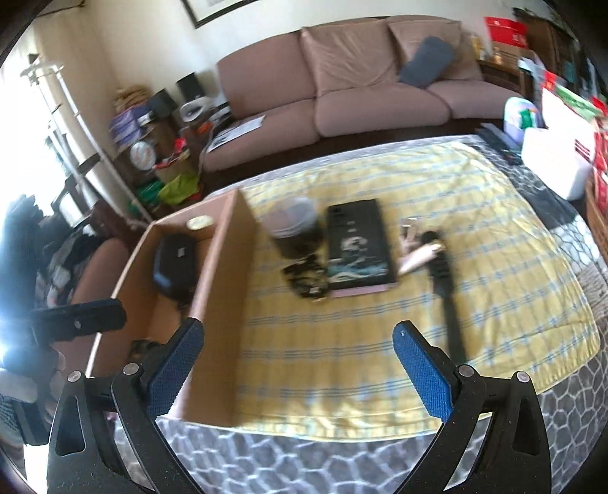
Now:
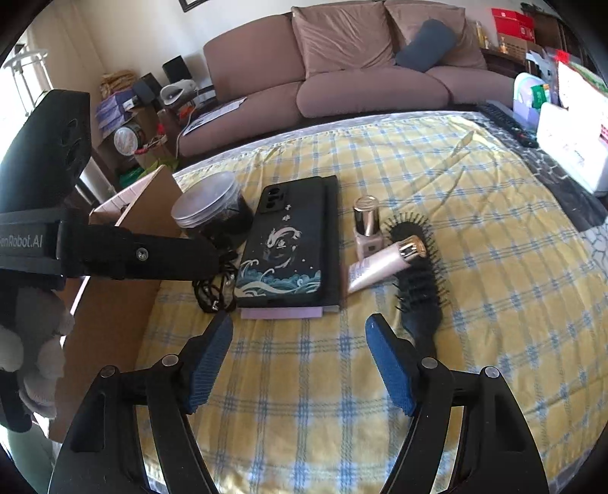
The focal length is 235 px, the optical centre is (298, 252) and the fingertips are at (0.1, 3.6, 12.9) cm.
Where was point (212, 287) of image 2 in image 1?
[306, 279]
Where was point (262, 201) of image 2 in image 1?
[329, 218]
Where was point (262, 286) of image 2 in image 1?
[348, 274]
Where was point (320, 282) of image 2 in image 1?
[386, 269]
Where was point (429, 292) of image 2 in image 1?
[446, 272]
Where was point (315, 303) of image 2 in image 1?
[383, 282]
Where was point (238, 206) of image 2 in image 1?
[315, 222]
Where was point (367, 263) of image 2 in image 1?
[409, 257]
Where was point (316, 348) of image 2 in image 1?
[386, 308]
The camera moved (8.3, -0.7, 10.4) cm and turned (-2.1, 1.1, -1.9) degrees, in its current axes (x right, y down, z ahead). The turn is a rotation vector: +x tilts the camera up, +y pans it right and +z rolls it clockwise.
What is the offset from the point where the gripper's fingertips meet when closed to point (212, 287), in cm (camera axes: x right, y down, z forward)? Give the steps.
In image 1: (306, 279)
Lens distortion: small
With the camera's turn undone = (306, 279) rotated by (2.1, -1.1, 1.9) degrees = (301, 270)
Shift in x = 301 - 212 = 89 px
Pixels from centre = 301 - 298 = 3 px
Depth = (focal length * move right - pixels from centre * move ahead) / shift = (235 * 8.3 - 3 * 10.4) / 89 = (1950.5 - 31.2) / 89 = 1919.3 / 89 = 21.6 cm
Right of the camera ≈ -8.4 cm
Down from the camera ≈ 3.4 cm
From the fingertips = (right, down, depth) - fingertips = (-8.4, 3.4, 21.6) - (0.1, 3.6, 12.9) = (-8.5, -0.2, 8.7) cm
Between the fingers? no
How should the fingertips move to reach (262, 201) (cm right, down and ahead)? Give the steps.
In image 1: (329, 218)
Lens distortion: small
With the camera's turn undone = (329, 218) rotated by (2.1, -1.1, 1.9) degrees = (326, 210)
Shift in x = 326 - 262 = 64 px
Pixels from centre = 326 - 298 = 28 px
Depth = (focal length * move right - pixels from centre * move ahead) / shift = (235 * 8.3 - 28 * 10.4) / 64 = (1950.5 - 291.2) / 64 = 1659.3 / 64 = 25.9 cm
Right of the camera ≈ -4.1 cm
Down from the camera ≈ -5.7 cm
From the fingertips = (right, down, depth) - fingertips = (-4.1, -5.7, 25.9) - (0.1, 3.6, 12.9) = (-4.2, -9.3, 13.0) cm
Between the fingers? no
